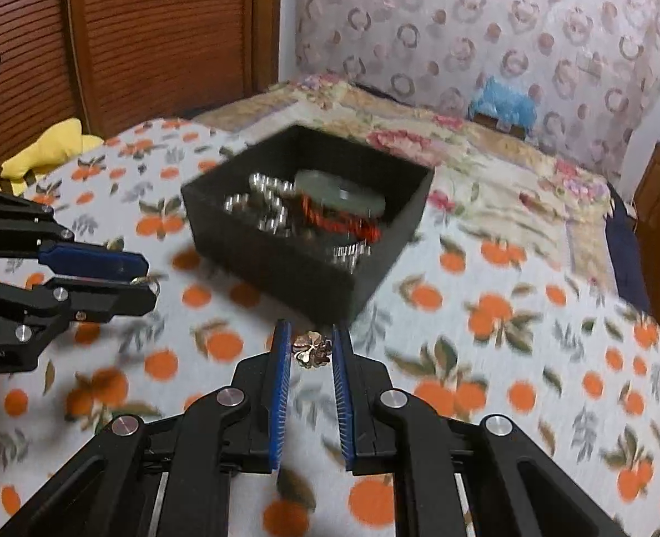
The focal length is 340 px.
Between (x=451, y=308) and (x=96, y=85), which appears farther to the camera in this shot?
(x=96, y=85)

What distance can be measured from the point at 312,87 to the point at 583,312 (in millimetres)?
1308

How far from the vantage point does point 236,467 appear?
67mm

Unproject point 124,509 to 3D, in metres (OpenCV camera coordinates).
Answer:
(-0.039, 0.048, 0.045)

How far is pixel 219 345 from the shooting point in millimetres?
190

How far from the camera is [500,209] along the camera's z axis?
814mm

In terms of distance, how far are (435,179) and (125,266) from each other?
0.861m

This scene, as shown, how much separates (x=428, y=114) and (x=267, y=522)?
1.371 m

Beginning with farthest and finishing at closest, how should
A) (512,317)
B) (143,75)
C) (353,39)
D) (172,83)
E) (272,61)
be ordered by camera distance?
(272,61) > (353,39) > (172,83) > (143,75) > (512,317)

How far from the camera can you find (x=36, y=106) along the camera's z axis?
560 mm

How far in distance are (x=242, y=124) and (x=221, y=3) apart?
50.6 centimetres

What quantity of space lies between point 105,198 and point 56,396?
8.14 inches

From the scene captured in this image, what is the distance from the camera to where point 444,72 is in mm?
1662

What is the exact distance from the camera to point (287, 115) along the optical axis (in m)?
1.055

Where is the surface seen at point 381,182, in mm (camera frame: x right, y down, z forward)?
(40, -67, 260)

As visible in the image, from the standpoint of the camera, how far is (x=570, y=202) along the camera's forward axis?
90.7cm

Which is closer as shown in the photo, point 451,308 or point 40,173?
point 451,308

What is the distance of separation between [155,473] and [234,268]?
166mm

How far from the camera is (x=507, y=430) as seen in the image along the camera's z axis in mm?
67

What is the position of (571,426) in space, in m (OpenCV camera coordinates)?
(0.152, 0.101, 0.158)

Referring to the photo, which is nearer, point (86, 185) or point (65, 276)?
point (65, 276)

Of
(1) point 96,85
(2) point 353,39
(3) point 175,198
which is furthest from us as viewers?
(2) point 353,39

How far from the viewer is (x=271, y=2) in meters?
1.611
